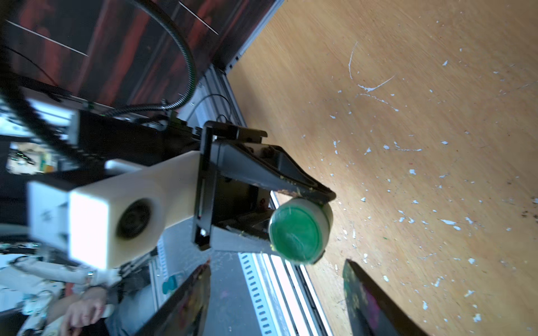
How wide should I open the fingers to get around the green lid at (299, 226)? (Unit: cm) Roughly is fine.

Approximately 3 cm

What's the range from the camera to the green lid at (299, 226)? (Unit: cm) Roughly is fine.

Approximately 10 cm

